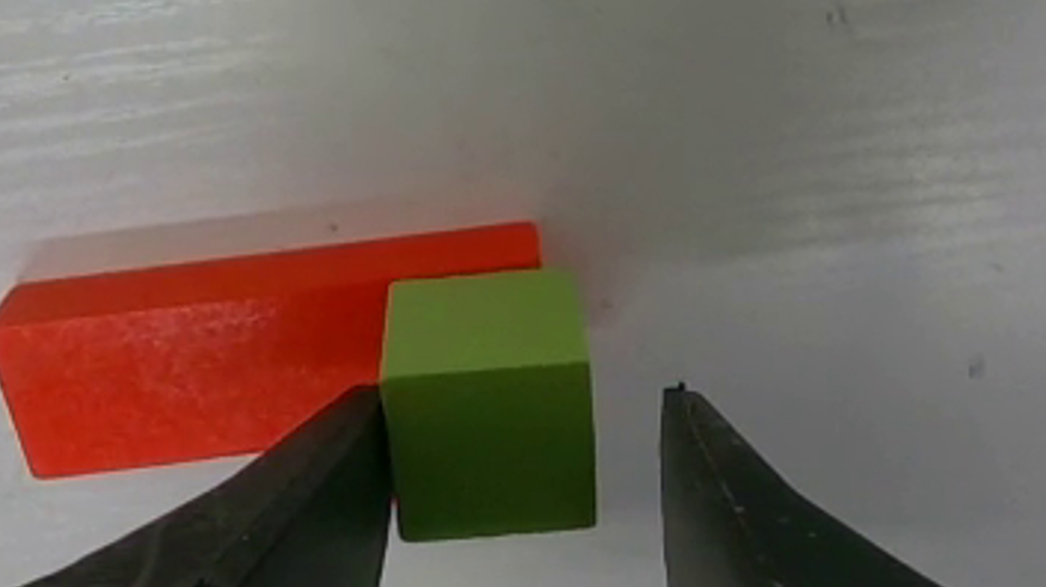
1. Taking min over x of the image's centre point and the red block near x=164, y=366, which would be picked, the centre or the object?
the object
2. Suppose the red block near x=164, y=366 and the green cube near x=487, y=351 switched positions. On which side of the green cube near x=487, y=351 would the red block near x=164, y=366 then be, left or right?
right
